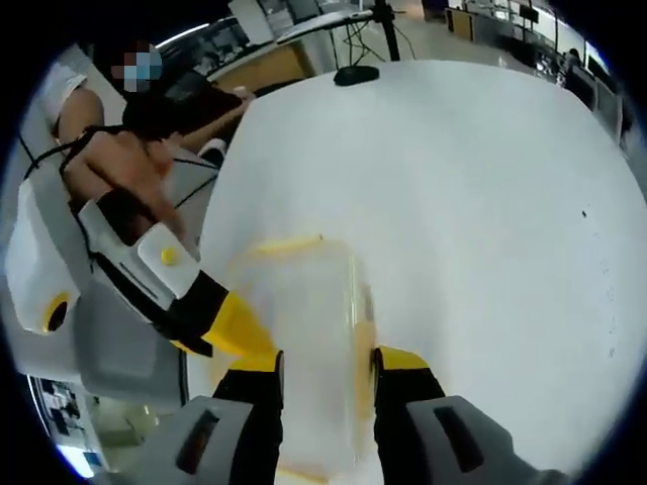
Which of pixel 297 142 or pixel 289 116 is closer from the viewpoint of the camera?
pixel 297 142

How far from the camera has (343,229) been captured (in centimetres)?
22.6

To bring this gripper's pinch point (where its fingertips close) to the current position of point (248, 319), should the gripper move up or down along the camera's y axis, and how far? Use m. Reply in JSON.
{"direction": "up", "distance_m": 0.022}

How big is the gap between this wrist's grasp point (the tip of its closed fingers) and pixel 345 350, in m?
0.06

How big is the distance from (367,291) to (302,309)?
66mm

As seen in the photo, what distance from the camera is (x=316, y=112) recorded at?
1.107 ft

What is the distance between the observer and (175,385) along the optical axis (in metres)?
0.20

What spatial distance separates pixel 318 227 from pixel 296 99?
35.0cm

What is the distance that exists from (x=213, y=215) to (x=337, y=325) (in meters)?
0.26

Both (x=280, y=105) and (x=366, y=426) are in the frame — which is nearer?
(x=366, y=426)

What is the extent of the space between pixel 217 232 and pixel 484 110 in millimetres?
490

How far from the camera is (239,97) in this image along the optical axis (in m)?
0.76

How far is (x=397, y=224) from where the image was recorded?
0.21 meters

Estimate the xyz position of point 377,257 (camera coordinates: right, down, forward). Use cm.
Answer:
(4.9, 0.8, 20.4)

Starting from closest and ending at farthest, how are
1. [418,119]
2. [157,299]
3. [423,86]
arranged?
[157,299] → [418,119] → [423,86]

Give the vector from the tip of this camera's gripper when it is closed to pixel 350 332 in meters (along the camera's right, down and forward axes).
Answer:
(0.010, 0.021, 0.057)

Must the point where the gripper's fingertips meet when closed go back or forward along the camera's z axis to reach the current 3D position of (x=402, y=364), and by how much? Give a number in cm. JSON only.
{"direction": "back", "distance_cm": 4.4}

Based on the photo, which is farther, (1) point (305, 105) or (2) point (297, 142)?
(1) point (305, 105)

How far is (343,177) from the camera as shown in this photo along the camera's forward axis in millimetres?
255

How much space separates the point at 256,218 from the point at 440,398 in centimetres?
27.3

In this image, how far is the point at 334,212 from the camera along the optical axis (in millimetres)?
238

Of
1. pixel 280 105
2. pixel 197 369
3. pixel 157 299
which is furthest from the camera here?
pixel 280 105

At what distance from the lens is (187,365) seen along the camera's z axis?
0.22 m

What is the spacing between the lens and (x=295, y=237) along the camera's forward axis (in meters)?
0.24

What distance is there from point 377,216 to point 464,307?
0.420 ft

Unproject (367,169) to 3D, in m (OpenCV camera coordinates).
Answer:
(0.051, -0.099, 0.249)

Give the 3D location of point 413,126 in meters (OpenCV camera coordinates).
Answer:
(0.128, -0.179, 0.258)
